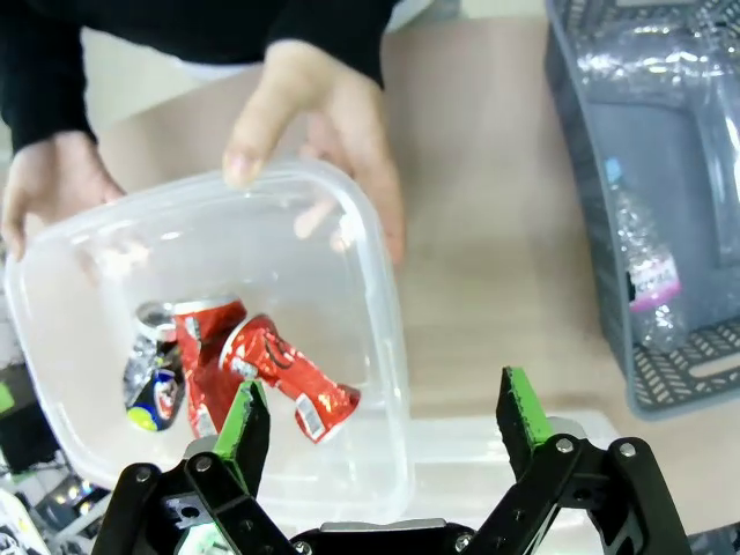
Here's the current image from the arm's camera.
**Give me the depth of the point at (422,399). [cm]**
~41.1 cm

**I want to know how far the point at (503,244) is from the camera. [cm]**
~36.1 cm

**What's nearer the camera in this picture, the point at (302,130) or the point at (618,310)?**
the point at (618,310)

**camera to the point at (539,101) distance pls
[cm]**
~32.6 cm

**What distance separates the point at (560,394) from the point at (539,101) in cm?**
~27.6 cm

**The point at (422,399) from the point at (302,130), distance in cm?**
~29.3 cm

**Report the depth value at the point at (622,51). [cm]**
~28.8 cm

